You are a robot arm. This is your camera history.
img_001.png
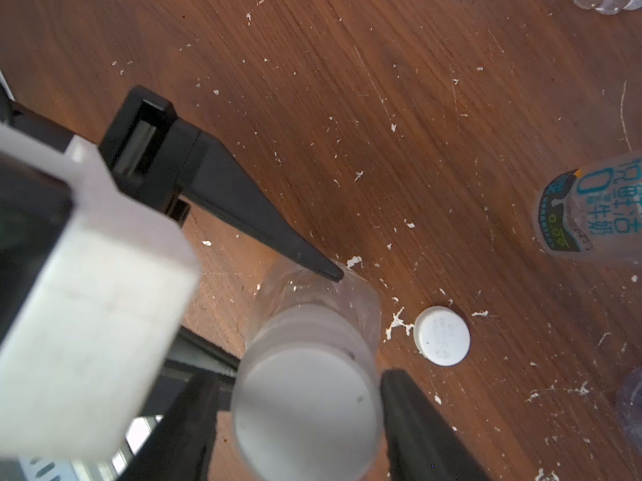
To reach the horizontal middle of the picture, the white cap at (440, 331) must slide left.
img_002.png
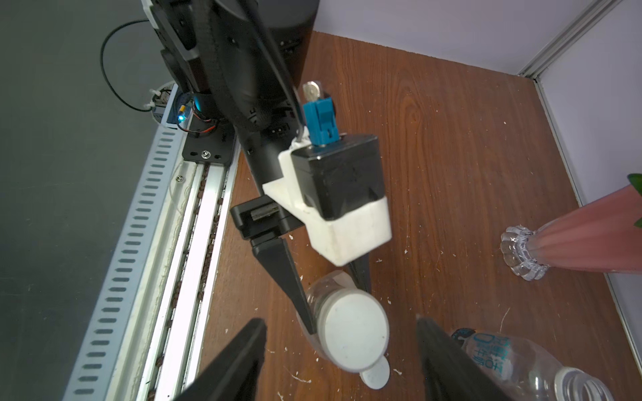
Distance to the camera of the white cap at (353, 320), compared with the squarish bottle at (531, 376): closer.
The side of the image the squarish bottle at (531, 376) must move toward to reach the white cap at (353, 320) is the left.
